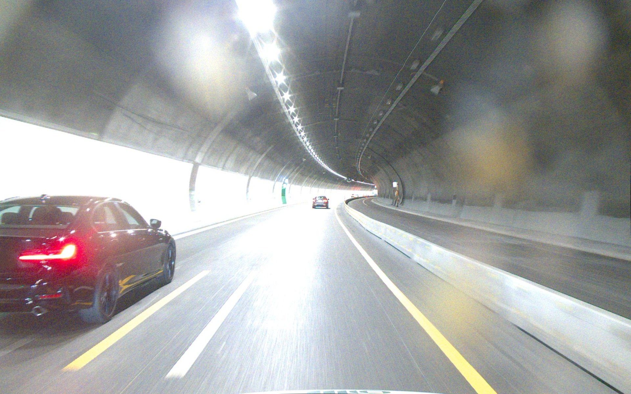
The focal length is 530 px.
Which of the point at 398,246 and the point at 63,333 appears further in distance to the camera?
the point at 398,246

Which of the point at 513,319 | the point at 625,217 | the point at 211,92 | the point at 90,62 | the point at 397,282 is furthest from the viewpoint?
the point at 211,92

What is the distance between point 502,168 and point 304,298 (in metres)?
22.9

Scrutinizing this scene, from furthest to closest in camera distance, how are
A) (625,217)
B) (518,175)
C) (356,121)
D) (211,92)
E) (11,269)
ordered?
(356,121) > (518,175) > (211,92) > (625,217) > (11,269)

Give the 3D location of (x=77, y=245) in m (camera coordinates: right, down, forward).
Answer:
(-2.58, 0.52, 5.63)

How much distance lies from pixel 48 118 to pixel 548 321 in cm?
1201

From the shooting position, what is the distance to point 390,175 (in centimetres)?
7880

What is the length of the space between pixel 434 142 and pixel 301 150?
97.8 feet

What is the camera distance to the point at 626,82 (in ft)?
50.3

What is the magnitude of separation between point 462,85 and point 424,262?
15.6m

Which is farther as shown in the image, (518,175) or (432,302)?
(518,175)

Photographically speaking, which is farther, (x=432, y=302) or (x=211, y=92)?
(x=211, y=92)

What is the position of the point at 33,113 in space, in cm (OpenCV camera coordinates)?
(-660, -175, 1219)

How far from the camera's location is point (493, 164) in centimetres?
2955

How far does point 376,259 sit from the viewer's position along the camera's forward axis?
1294cm

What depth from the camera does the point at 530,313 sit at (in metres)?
6.13

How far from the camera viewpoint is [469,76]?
23.7m

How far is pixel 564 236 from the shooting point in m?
19.5

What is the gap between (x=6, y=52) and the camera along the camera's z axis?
10317 millimetres

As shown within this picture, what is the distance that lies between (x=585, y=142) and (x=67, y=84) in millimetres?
16993

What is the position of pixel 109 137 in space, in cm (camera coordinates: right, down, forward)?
(-666, -171, 1676)

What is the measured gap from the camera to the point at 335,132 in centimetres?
5764

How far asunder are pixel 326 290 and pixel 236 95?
1923 cm
